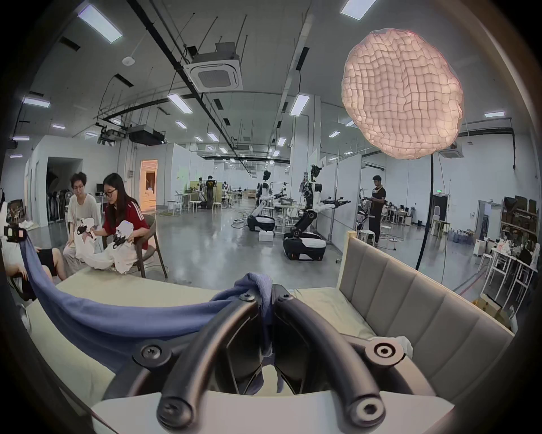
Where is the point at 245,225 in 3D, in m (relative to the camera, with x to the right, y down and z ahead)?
(-0.749, 0.219, 4.683)

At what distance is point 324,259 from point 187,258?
2.245 meters

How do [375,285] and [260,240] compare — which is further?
[260,240]

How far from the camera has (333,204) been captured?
7.704 feet

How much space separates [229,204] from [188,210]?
1760mm

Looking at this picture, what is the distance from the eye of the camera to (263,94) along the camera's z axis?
4963 millimetres

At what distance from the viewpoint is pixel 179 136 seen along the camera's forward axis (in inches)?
243.07

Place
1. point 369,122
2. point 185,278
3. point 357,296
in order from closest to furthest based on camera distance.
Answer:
point 357,296, point 369,122, point 185,278

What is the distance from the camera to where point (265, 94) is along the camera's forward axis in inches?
195.25

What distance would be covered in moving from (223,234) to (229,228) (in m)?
0.544

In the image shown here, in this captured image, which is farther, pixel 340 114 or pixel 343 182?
pixel 340 114

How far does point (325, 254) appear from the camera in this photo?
2.750 meters

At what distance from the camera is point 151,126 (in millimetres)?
4977

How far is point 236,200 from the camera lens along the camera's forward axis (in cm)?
684.8

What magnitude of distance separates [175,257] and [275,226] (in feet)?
8.013

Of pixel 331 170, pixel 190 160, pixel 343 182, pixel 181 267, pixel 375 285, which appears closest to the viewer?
pixel 375 285

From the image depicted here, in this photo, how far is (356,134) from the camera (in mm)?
6313

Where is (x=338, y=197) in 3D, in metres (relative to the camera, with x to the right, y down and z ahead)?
(1.338, -0.405, 3.022)

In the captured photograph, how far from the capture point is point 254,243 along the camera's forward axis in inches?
126.19

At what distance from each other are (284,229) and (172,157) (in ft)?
17.341

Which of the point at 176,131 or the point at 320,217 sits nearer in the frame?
the point at 320,217

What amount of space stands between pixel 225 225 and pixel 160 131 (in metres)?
5.586

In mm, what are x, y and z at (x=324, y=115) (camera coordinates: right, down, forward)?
(2205, -4246, 5583)
